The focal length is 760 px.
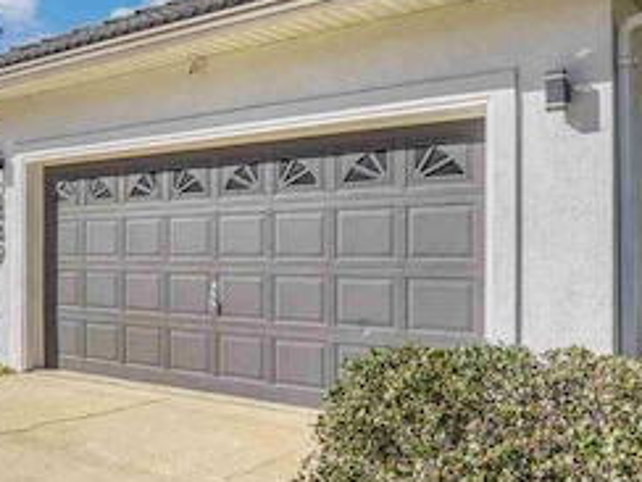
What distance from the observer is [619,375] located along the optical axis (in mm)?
2938

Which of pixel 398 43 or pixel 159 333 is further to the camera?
pixel 159 333

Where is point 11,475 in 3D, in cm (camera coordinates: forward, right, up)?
(476, -200, -150)

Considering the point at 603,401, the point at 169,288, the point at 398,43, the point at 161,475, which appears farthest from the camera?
the point at 169,288

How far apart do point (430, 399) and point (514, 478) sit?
61 cm

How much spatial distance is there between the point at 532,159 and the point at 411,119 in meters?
0.99

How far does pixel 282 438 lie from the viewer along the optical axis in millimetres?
5628

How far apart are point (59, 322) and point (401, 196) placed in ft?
15.3

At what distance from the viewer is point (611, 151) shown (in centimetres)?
487

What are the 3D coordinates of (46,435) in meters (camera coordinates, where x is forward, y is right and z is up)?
(5.67, -2.11, -1.49)

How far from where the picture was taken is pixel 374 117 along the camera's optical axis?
5791 mm

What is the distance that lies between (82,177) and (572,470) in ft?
22.6

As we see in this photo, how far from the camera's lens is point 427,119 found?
5.65m

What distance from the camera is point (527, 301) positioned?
5148 mm

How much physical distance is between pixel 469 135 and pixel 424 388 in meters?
2.89

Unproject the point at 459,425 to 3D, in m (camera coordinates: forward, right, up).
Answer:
(2.84, 0.50, -0.68)

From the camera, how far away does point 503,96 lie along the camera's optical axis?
5.22 m

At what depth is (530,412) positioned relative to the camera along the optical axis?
2685 millimetres

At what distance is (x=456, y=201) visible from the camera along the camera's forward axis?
559cm

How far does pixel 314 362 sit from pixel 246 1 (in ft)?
9.63

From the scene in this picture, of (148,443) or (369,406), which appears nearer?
(369,406)

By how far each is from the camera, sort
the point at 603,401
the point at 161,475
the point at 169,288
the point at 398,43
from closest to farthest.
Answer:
the point at 603,401, the point at 161,475, the point at 398,43, the point at 169,288
